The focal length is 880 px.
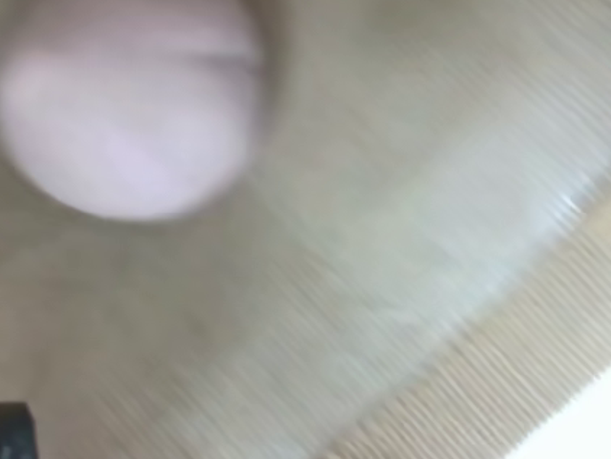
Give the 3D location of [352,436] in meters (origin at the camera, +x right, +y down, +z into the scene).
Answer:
(0.014, 0.062, 0.263)

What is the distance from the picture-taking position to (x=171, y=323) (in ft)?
0.874

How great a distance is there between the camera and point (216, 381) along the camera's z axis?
0.870ft

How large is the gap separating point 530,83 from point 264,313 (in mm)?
102

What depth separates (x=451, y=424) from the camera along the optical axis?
261mm

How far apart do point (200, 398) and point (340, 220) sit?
68 mm

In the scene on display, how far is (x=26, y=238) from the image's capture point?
0.272m

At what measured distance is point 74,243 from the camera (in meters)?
0.270

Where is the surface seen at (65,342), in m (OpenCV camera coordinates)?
(-0.072, 0.034, 0.271)

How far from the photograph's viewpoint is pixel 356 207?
10.15 inches

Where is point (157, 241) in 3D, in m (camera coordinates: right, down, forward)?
(-0.044, 0.003, 0.266)

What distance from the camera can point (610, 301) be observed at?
10.04 inches

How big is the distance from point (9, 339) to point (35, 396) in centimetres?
1.9

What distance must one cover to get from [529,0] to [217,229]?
0.365 feet

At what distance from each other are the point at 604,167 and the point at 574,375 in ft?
0.200

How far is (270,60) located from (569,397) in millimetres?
132

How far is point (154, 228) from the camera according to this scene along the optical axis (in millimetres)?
266

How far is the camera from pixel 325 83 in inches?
10.17
